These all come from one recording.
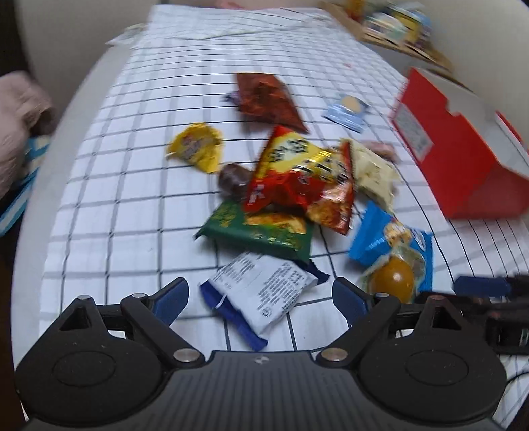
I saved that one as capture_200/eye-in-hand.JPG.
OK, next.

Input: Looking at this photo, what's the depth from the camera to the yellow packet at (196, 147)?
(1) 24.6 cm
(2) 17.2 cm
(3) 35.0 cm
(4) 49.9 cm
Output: 1
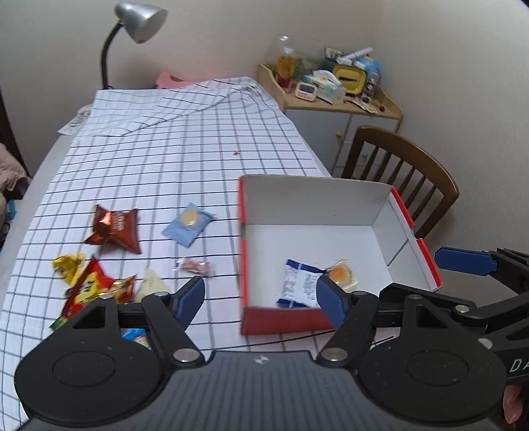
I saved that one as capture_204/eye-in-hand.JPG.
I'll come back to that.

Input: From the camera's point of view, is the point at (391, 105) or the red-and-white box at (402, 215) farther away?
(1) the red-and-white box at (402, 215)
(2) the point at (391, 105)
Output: 2
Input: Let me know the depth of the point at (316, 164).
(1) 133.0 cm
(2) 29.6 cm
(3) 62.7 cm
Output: 3
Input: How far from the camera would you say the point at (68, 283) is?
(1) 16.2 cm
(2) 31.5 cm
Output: 2
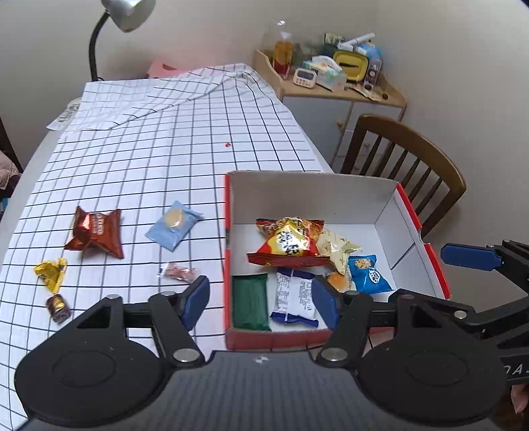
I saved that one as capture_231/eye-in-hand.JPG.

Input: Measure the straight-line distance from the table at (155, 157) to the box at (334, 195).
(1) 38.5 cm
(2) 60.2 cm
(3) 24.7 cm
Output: 1
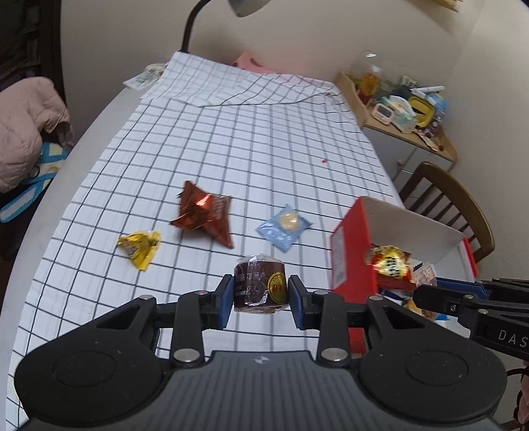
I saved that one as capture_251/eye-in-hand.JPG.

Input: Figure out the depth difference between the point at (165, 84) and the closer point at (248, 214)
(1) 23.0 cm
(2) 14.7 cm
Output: 1
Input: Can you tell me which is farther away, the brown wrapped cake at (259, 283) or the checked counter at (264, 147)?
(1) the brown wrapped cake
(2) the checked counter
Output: 2
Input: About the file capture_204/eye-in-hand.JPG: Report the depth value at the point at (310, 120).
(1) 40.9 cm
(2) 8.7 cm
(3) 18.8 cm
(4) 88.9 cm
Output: 4
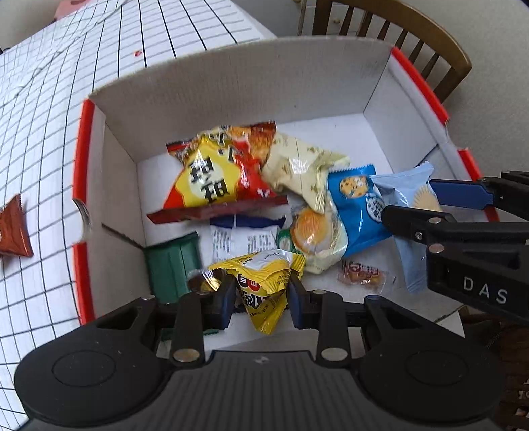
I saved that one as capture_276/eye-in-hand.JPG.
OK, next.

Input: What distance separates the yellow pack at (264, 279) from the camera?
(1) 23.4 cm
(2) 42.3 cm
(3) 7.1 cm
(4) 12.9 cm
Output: 4
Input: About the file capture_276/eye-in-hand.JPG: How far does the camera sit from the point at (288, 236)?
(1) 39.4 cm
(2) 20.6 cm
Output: 2
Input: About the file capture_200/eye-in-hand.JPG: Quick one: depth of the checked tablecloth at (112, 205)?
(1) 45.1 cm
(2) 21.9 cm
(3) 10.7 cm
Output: 2
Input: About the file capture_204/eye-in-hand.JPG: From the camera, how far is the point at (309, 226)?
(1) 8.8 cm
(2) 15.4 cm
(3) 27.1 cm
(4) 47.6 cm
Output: 4
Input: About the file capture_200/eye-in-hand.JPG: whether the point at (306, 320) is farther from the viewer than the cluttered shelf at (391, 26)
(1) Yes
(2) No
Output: 2
